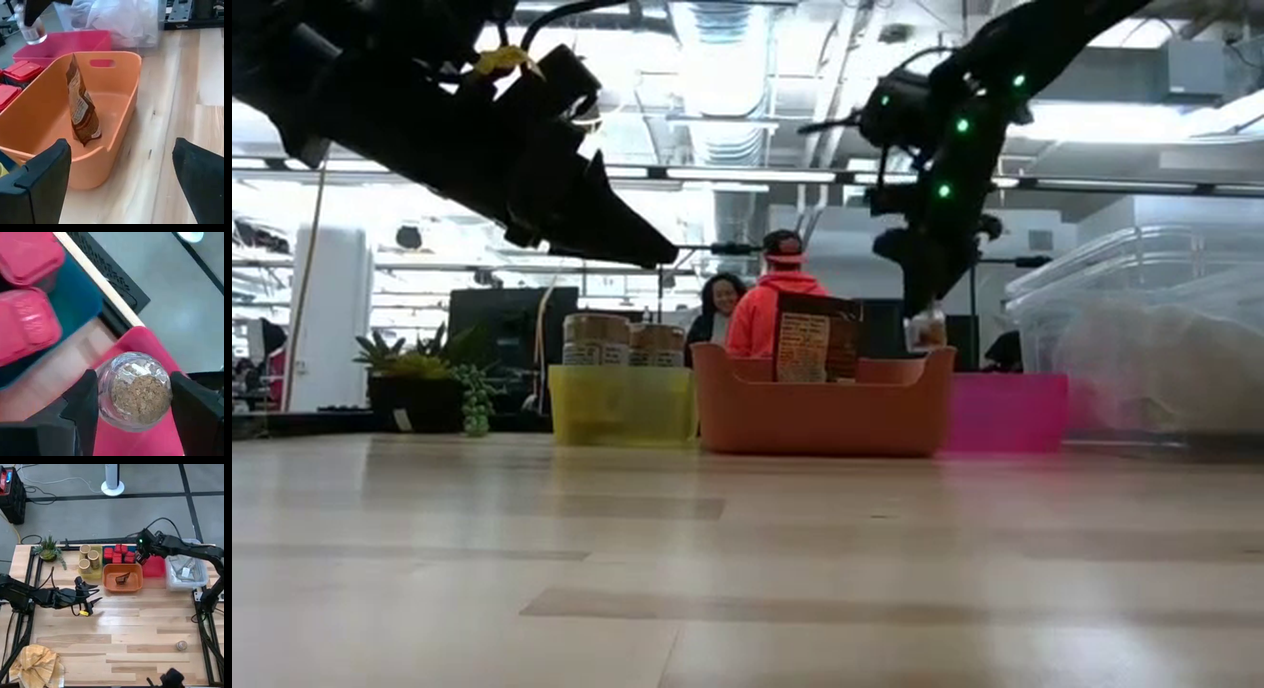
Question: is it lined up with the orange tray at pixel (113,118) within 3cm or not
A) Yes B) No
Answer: B) No

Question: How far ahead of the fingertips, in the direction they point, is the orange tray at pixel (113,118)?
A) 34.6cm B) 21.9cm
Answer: B) 21.9cm

